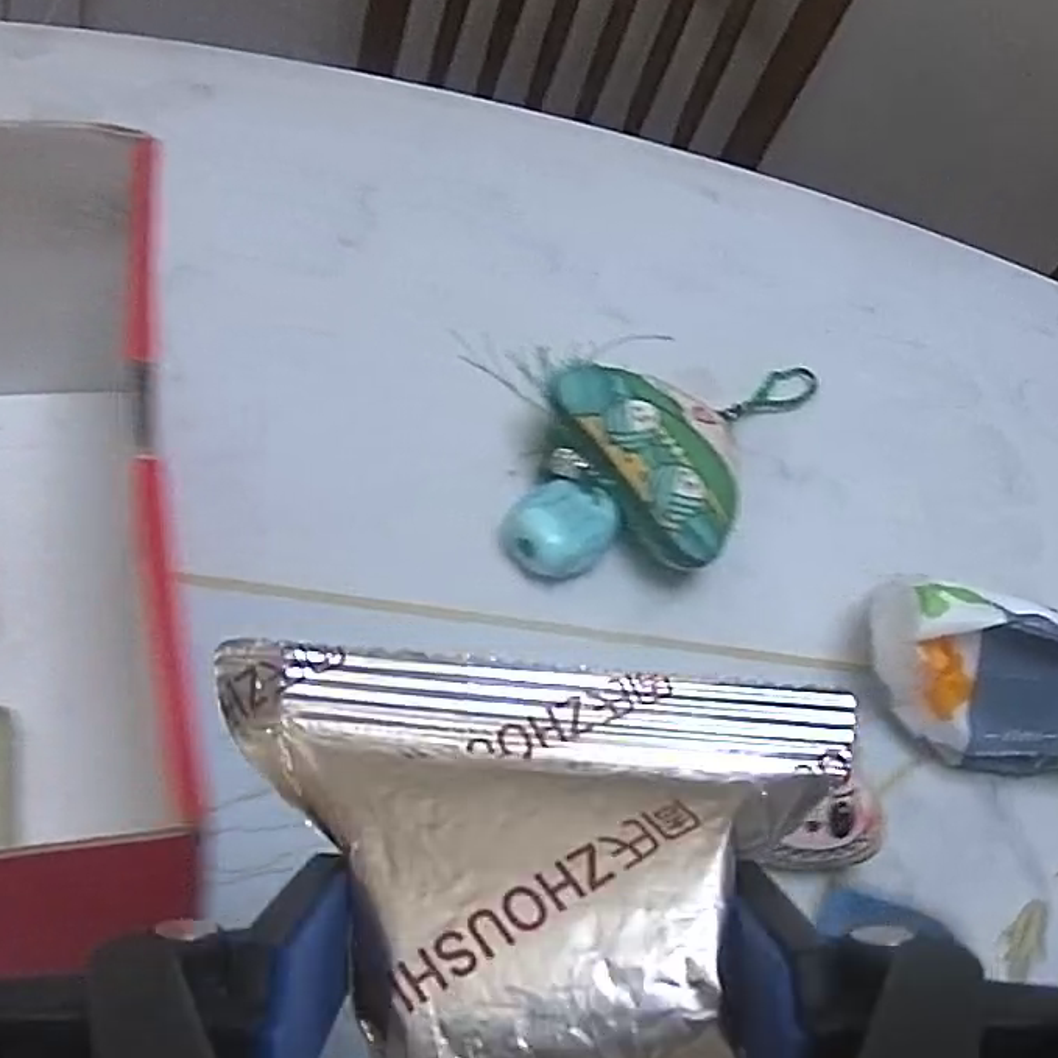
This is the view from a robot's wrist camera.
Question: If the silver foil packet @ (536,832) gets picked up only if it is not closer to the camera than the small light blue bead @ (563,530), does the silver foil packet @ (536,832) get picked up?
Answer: No.

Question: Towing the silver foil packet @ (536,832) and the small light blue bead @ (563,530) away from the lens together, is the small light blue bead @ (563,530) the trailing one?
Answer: No.

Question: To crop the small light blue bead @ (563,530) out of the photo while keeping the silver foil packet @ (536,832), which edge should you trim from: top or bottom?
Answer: Top.

